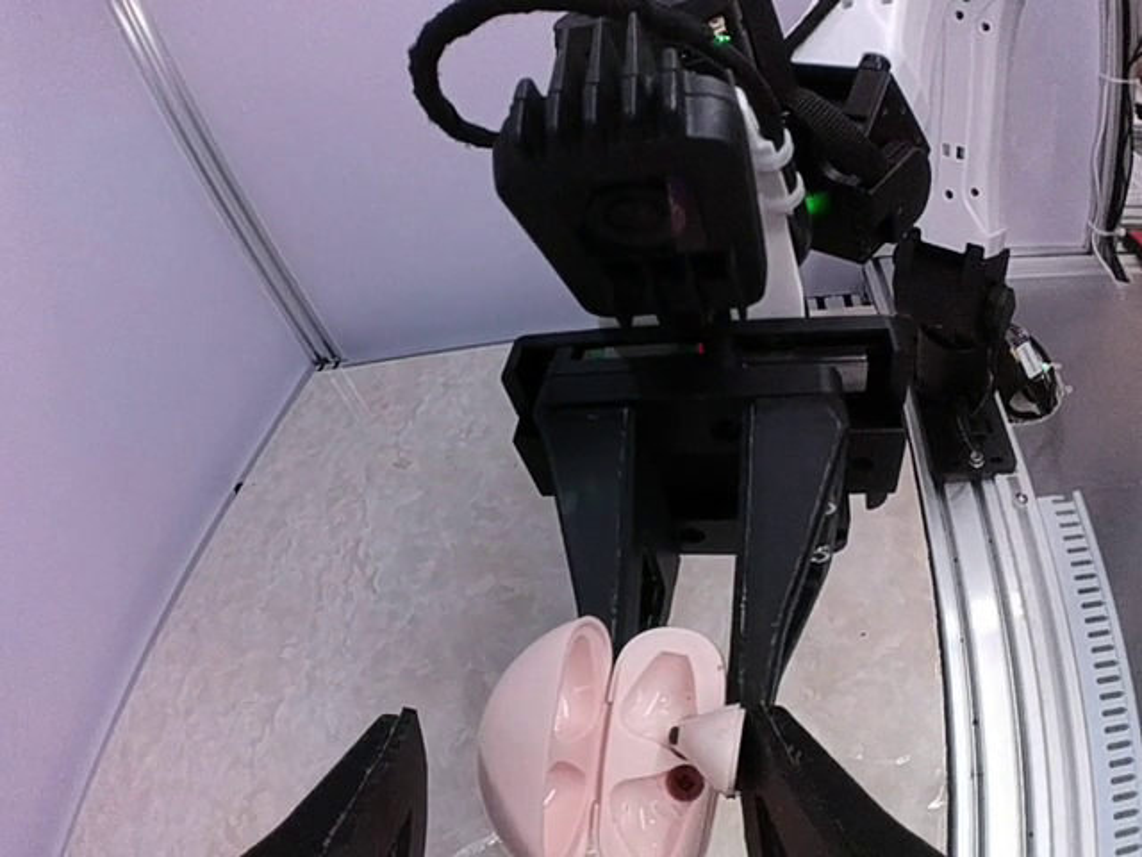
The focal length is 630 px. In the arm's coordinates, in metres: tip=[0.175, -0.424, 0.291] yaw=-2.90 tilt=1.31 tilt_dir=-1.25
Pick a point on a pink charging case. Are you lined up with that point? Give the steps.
Pink charging case: at (580, 768)
Spot straight below the gripper: (580, 741)
Gap right in the picture ~ -0.001 m
Gap up in the picture ~ -0.004 m
Picture right, in the arm's axes = (cos(yaw), sin(yaw)) = (cos(-2.90), sin(-2.90)) = (-0.971, -0.239)
Picture up, in the arm's axes = (-sin(yaw), cos(yaw)) = (0.239, -0.971)
Move = gap right * picture right + gap up * picture up = -0.001 * (-0.971, -0.239) + (-0.004) * (0.239, -0.971) = (0.000, 0.004) m
Target = tip + move = (0.175, -0.424) + (0.000, 0.004) = (0.175, -0.420) m
Distance to move = sqrt(0.000**2 + 0.004**2) = 0.004 m
Lined up (within 0.02 m)? 0.004 < 0.02, so yes
